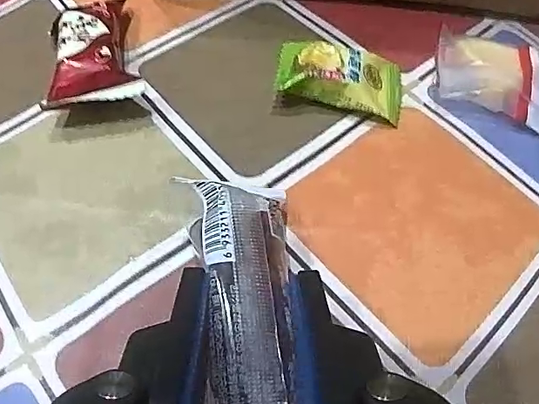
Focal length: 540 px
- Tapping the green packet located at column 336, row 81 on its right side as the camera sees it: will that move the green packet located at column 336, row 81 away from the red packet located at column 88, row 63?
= no
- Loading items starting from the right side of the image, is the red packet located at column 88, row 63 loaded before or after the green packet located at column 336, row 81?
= after
